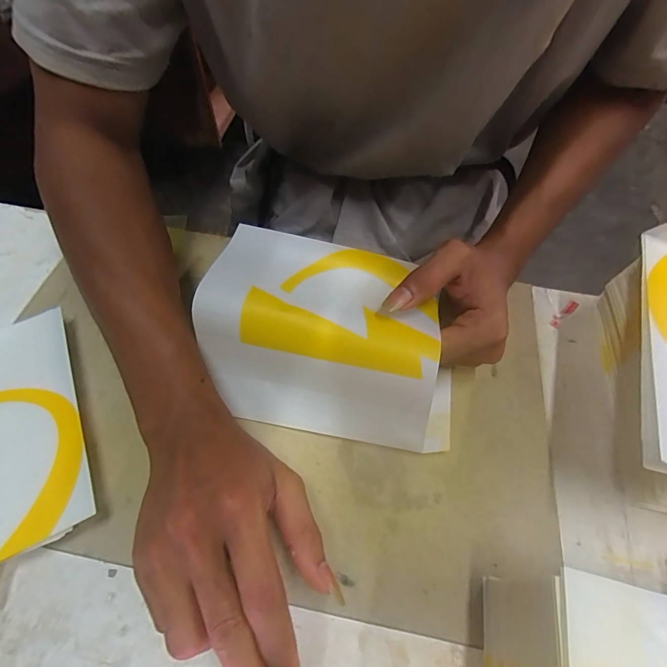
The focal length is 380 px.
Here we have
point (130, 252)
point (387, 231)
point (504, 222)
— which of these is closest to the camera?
point (130, 252)

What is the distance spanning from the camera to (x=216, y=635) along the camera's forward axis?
173 mm

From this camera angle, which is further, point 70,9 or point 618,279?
point 618,279

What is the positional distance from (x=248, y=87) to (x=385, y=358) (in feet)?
0.782

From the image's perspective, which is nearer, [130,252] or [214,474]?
[214,474]

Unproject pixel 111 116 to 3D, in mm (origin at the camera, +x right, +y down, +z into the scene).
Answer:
(-169, -165, 289)

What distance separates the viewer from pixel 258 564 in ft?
0.589

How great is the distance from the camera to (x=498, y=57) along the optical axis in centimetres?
24.4

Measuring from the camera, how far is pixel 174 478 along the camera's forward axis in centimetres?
20.9

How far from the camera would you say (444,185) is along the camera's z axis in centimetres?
40.4

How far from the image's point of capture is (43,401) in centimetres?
27.5

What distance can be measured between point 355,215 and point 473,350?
22.0 cm

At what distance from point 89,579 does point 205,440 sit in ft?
0.367

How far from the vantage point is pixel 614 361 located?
31.1cm

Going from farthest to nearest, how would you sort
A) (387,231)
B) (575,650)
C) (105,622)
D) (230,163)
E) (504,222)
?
(230,163), (387,231), (504,222), (105,622), (575,650)

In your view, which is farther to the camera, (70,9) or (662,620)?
(70,9)

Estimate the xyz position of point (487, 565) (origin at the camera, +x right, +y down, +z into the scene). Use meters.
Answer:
(0.098, 0.147, 0.241)

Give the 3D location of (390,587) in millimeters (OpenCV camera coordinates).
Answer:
(35, 156, 233)

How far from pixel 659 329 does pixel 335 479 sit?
0.228 metres

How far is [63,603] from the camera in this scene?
226mm

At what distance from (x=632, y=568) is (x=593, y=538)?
0.026 m

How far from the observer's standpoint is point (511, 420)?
292 mm

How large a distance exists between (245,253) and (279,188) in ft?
0.550
